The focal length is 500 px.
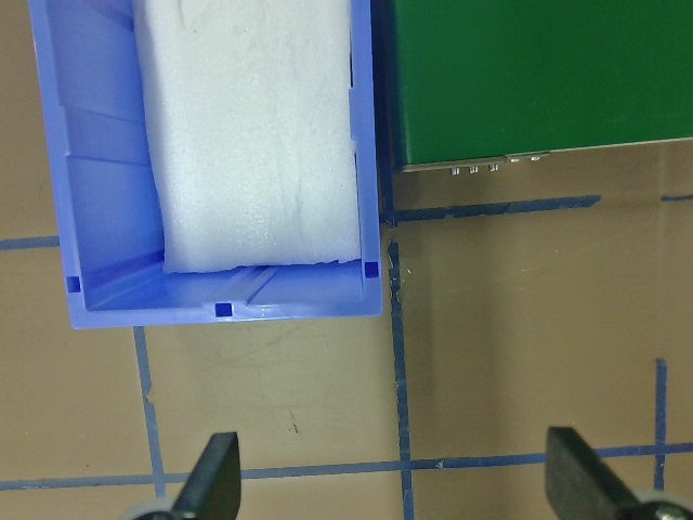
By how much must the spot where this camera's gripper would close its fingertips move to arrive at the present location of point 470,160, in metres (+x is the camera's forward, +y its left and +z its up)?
(0.205, -0.076, 0.131)

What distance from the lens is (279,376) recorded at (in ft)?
1.552

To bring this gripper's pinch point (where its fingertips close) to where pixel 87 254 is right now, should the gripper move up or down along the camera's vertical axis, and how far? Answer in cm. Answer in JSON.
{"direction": "up", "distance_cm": 6.3}

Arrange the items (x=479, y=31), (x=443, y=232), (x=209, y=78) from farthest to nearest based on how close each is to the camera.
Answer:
1. (x=443, y=232)
2. (x=209, y=78)
3. (x=479, y=31)

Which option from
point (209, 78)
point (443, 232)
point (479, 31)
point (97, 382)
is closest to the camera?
point (479, 31)

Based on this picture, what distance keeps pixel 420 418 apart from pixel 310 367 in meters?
0.115

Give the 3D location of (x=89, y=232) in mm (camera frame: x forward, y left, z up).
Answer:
(332, 172, 20)

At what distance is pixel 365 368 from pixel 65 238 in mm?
272

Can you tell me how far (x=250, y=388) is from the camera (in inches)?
18.72

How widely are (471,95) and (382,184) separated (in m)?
0.114

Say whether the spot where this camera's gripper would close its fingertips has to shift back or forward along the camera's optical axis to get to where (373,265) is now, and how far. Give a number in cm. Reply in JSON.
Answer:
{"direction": "forward", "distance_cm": 15.7}

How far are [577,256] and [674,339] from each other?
0.121 m

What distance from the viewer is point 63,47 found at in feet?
1.041

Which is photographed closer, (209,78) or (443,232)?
(209,78)

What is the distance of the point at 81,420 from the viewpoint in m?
0.485

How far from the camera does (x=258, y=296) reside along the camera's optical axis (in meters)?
0.340

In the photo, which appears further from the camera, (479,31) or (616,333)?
(616,333)

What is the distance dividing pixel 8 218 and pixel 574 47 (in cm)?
49.3

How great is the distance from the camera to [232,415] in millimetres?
480

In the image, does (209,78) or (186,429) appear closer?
(209,78)

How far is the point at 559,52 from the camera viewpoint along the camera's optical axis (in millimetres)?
353

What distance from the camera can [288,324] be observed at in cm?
46.5

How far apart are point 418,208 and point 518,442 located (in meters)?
0.243

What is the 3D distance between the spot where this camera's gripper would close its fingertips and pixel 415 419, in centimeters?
33.3

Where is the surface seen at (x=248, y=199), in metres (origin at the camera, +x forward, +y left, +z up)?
(0.411, 0.083, 0.051)

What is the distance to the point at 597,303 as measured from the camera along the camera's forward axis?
45.5 centimetres

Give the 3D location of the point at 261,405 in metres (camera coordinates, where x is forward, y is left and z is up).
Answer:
(0.478, 0.084, -0.137)
